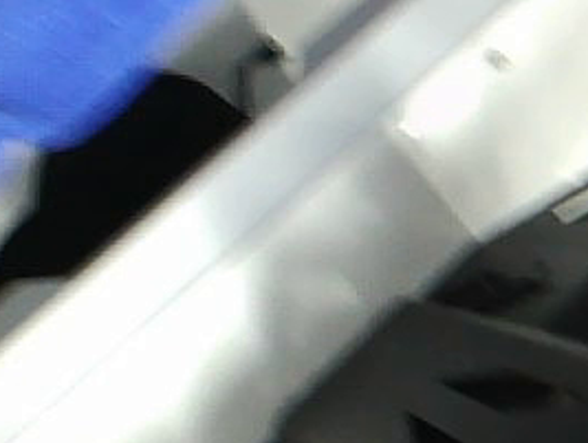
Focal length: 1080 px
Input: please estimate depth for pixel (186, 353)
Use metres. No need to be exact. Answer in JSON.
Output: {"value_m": 0.49}
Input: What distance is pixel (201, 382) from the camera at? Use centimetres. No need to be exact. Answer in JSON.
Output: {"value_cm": 50}
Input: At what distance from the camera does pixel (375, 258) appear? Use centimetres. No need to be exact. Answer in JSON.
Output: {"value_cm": 51}
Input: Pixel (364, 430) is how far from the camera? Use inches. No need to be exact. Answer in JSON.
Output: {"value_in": 17}
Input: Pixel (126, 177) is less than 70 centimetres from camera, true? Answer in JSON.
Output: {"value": true}
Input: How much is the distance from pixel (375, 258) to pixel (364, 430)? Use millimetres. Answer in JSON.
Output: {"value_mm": 109}
